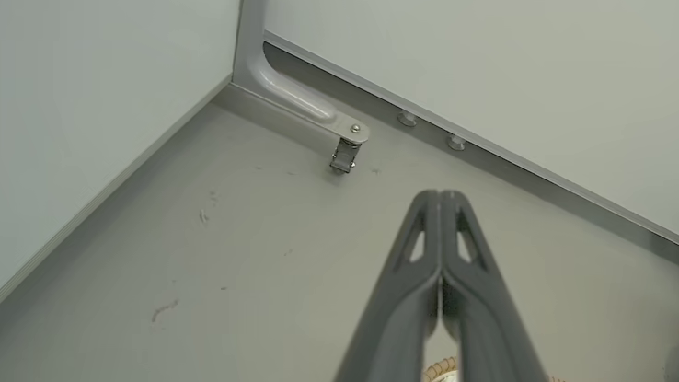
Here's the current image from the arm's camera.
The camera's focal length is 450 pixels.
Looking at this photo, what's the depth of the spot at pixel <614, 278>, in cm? Roughly 67.8 cm.
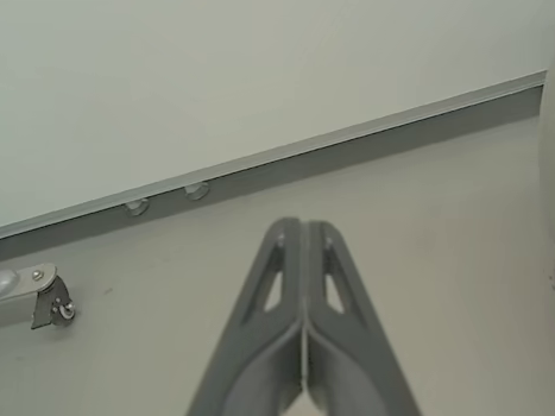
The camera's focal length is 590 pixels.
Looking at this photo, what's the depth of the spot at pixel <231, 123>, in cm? Roughly 69.6 cm.
